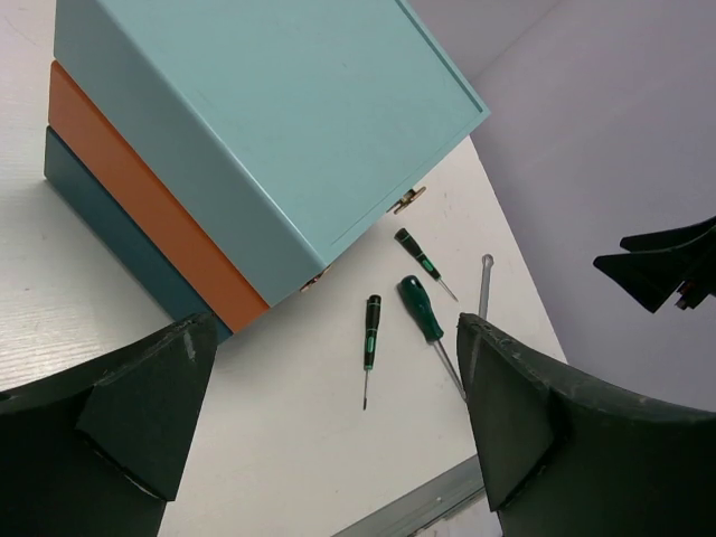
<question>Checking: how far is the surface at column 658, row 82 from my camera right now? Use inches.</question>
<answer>28.4 in</answer>
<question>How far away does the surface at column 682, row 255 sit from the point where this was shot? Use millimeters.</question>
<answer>408 mm</answer>
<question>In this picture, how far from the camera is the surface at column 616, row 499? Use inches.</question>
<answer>2.5 in</answer>
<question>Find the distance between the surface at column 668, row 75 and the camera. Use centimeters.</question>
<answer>70.9 cm</answer>
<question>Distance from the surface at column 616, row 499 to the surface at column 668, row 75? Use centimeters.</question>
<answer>88.0 cm</answer>
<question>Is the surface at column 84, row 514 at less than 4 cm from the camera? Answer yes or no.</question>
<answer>no</answer>
